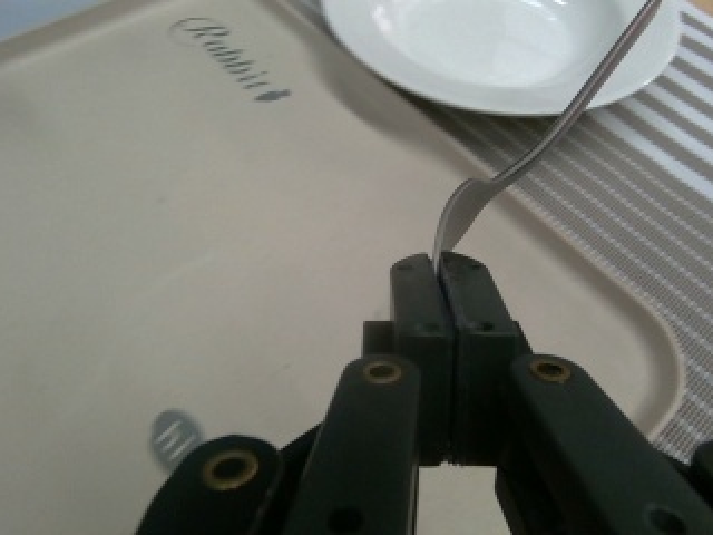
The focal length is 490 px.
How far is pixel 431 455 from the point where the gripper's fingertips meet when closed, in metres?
0.041

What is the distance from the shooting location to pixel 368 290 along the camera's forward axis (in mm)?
219

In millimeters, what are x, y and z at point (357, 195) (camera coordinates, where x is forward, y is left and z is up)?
(247, -1, 37)

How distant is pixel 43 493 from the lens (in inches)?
7.19

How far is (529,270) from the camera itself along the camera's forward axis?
0.221m

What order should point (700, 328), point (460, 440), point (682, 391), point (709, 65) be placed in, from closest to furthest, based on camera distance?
point (460, 440)
point (682, 391)
point (700, 328)
point (709, 65)

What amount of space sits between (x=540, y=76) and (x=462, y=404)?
0.869ft

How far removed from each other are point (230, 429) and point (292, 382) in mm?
29

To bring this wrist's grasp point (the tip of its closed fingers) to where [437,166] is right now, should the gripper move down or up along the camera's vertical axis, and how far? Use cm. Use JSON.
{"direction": "up", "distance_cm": 6.0}

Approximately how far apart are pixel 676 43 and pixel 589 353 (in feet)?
0.642

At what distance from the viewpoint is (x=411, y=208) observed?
0.791 feet

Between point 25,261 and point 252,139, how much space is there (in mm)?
122

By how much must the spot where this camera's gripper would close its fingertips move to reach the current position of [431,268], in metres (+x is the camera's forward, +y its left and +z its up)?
(0.006, -0.001, 0.006)

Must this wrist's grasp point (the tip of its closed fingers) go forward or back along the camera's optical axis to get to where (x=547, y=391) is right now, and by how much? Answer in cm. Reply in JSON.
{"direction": "back", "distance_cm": 4.5}

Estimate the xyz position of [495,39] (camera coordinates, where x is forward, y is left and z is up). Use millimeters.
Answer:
(304, -90, 147)

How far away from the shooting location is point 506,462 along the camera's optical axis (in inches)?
2.96

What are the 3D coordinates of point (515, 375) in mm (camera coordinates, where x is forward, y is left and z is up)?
(71, -24, -16)

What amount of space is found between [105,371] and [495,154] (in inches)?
8.46

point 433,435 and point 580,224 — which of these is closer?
point 433,435

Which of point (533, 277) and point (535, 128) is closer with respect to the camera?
point (533, 277)

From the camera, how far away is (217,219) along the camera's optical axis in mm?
241

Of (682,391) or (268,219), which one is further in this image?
(268,219)

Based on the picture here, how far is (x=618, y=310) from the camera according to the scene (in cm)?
20.6

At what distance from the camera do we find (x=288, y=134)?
10.56 inches

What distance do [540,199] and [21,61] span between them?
12.31 inches

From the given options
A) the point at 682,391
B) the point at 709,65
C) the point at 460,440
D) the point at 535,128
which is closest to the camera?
the point at 460,440

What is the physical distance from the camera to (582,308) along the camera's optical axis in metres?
0.210
